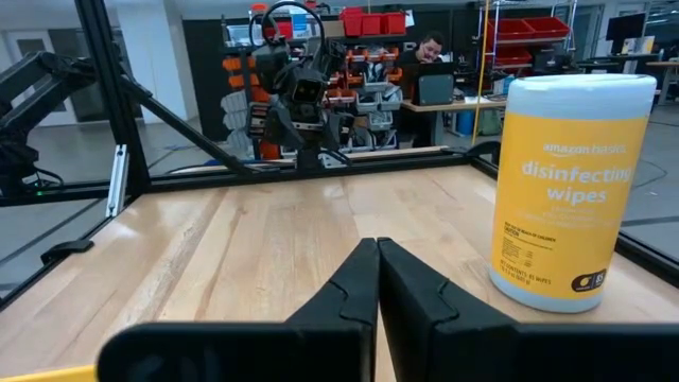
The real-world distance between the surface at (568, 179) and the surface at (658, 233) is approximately 247.9 centimeters.
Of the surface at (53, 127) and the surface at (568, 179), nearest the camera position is the surface at (568, 179).
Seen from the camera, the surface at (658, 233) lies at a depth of 204.8 centimeters.
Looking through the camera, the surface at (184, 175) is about 77.0 centimeters away.
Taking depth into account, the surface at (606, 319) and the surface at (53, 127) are 711.5 centimeters apart.
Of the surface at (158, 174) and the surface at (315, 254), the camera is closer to the surface at (315, 254).
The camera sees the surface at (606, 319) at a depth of 31.7 centimeters.
